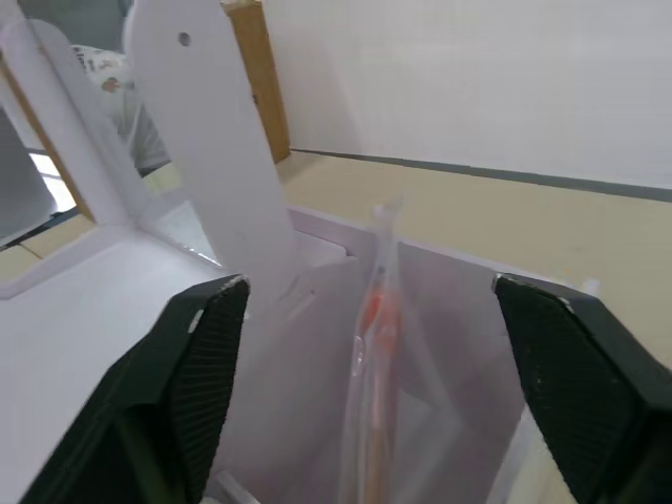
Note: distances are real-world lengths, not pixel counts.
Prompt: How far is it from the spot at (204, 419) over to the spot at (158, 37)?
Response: roughly 108 millimetres

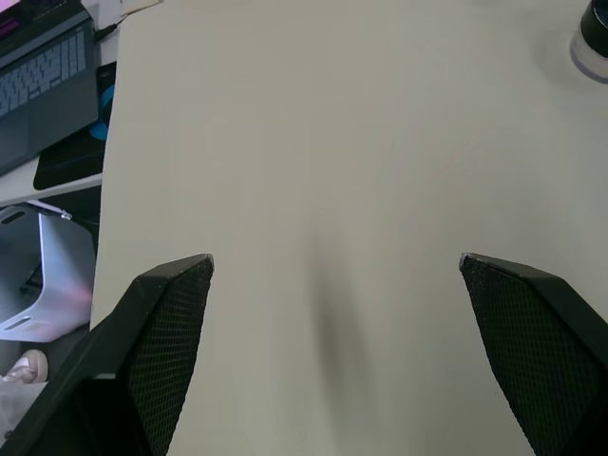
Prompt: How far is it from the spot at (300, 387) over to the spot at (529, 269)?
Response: roughly 114 millimetres

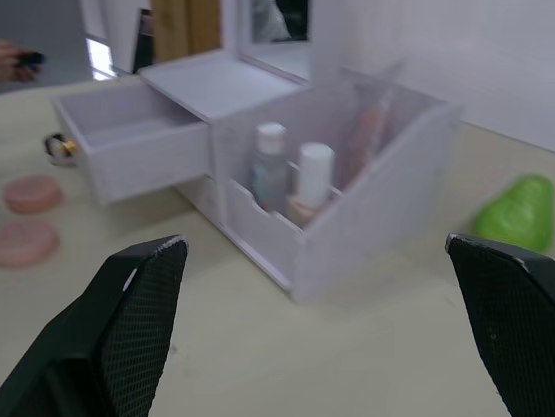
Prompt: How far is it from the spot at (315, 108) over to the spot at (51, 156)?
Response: roughly 329 millimetres

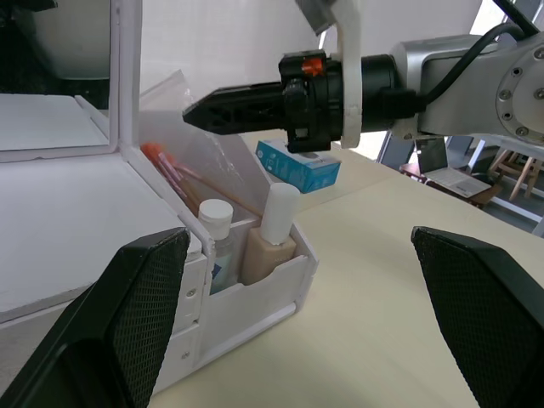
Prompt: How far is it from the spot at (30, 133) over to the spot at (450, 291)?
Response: roughly 252 millimetres

